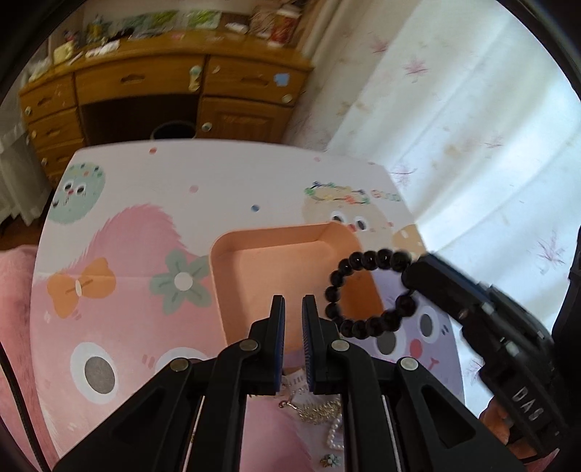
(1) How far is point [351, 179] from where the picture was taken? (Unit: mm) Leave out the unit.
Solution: 406
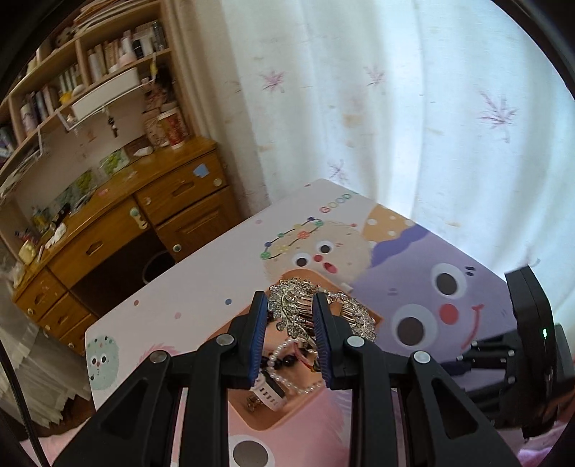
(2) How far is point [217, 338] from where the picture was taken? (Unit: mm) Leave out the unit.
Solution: 78
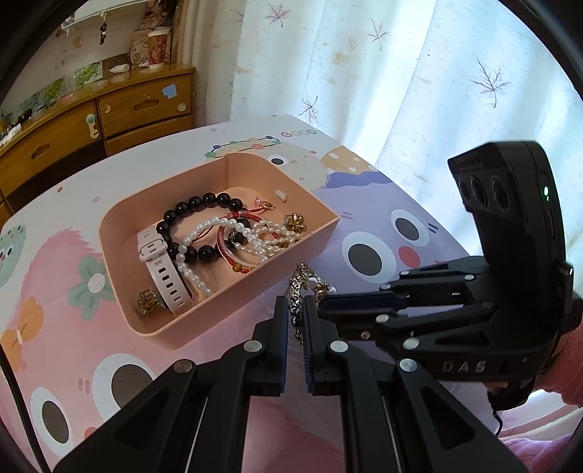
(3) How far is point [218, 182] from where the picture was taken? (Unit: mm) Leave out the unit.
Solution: 232
